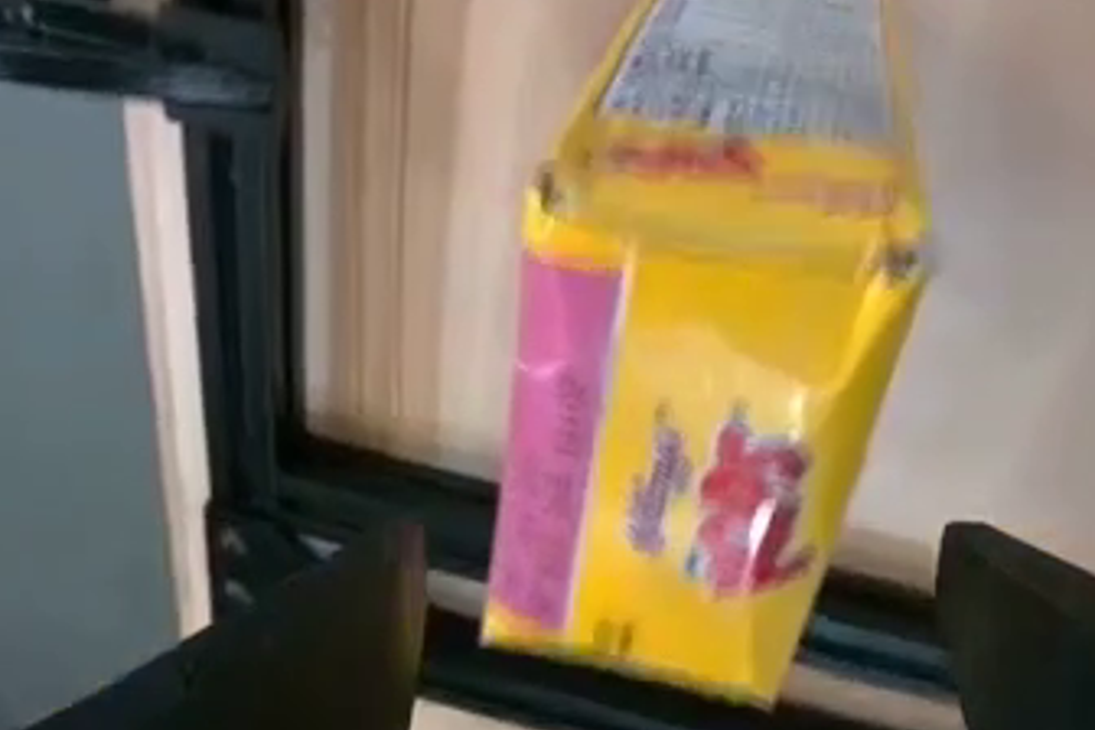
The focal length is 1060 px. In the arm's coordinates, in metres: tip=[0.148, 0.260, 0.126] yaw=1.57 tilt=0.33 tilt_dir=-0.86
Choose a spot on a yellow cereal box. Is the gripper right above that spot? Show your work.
Yellow cereal box: at (712, 314)
Where the gripper would land: (716, 505)
Gap right in the image ~ -0.002 m
Gap up in the image ~ 0.024 m
Image right, in the arm's axes = (cos(yaw), sin(yaw)) = (cos(1.57), sin(1.57)) = (0.001, 1.000)
Image up, in the arm's axes = (-sin(yaw), cos(yaw)) = (-1.000, 0.001)
Move = gap right * image right + gap up * image up = -0.002 * (0.001, 1.000) + 0.024 * (-1.000, 0.001) = (-0.024, -0.002) m
New position = tip + move = (0.148, 0.260) + (-0.024, -0.002) = (0.124, 0.258) m
Distance to move = sqrt((-0.024)**2 + (-0.002)**2) = 0.024 m
Lined up (within 0.02 m)? 0.024 >= 0.02, so no
